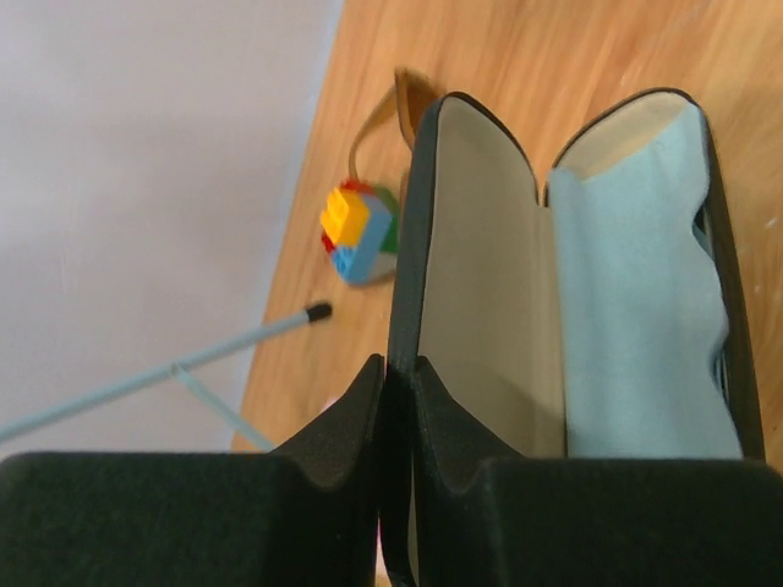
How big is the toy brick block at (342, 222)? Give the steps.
Real size: about 4.3 cm
Opposite edges: (335, 243), (354, 192)
Size in pixels = sqrt((354 - 335)^2 + (243 - 192)^2) = 54 px
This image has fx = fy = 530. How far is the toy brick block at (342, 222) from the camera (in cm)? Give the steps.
Distance from the camera = focal length * real size / size in pixels = 530 * 4.3 / 54 = 42.2 cm
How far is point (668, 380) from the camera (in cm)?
15.6
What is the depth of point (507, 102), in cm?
33.6
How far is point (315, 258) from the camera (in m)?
0.587
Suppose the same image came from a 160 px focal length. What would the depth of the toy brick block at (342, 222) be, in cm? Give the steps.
Distance from the camera = focal length * real size / size in pixels = 160 * 4.3 / 54 = 12.7 cm
